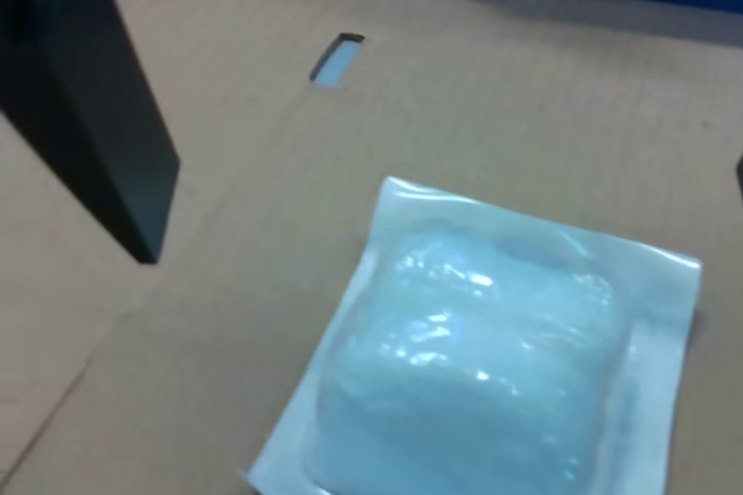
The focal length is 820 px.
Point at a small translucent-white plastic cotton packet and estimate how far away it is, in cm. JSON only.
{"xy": [472, 430], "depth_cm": 13.3}
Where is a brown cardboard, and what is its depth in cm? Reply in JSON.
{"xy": [538, 99], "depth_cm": 23.6}
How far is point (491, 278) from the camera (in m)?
0.15
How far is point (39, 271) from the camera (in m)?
0.19
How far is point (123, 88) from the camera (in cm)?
10.4
